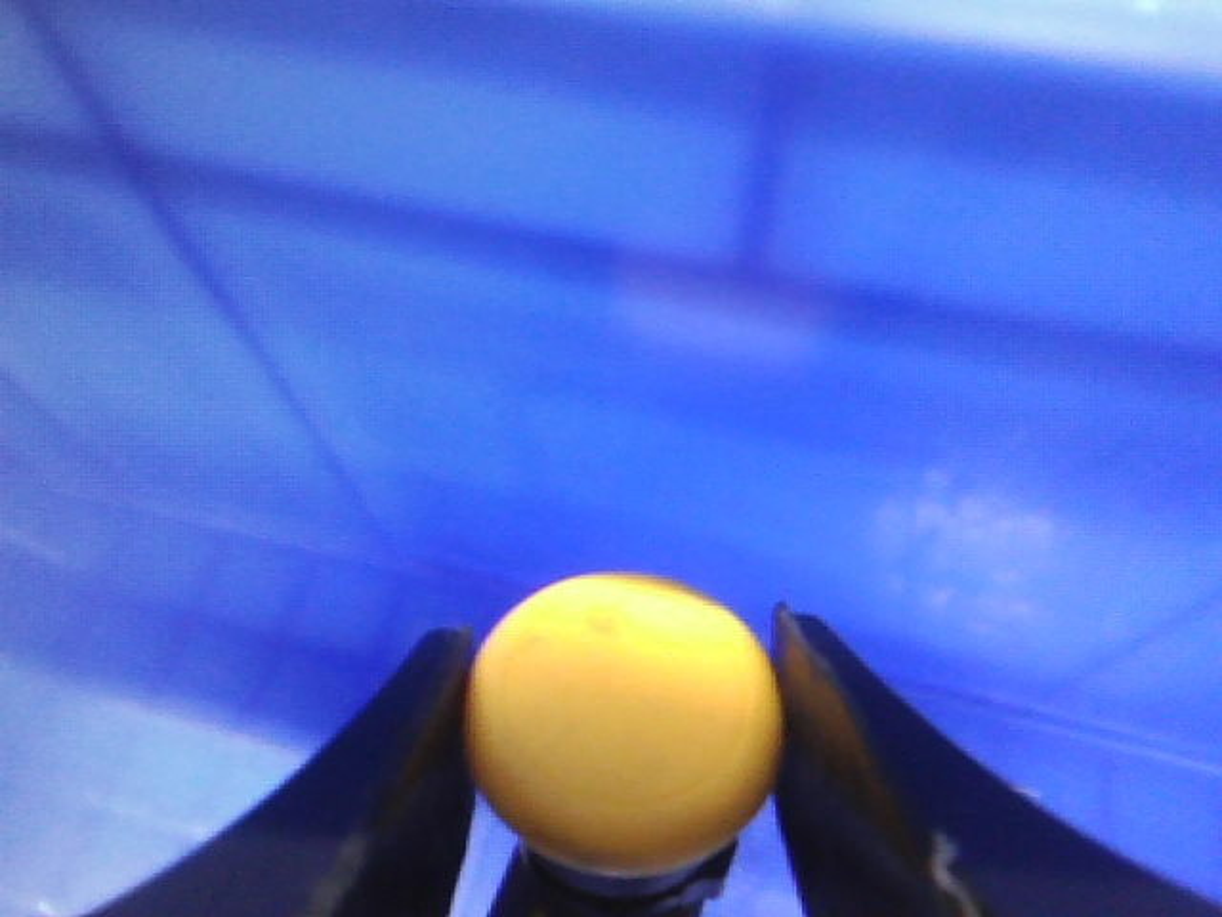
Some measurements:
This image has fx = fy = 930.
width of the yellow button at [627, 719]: 3 centimeters
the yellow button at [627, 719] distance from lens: 9 centimeters
